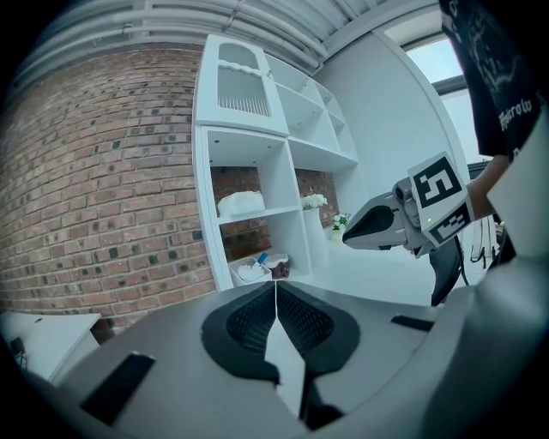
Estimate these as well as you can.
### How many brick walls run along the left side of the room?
There is one brick wall on the left.

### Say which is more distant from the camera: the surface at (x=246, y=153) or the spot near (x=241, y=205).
the surface at (x=246, y=153)

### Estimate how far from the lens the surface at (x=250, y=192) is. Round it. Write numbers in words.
twelve inches

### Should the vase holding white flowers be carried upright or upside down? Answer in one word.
Upright

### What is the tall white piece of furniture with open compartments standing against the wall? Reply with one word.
Shelf

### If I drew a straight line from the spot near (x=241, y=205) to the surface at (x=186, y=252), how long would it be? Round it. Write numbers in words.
fifteen inches

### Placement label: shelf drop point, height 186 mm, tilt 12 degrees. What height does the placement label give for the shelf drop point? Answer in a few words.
186 mm

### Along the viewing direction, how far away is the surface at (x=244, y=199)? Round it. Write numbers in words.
twelve inches

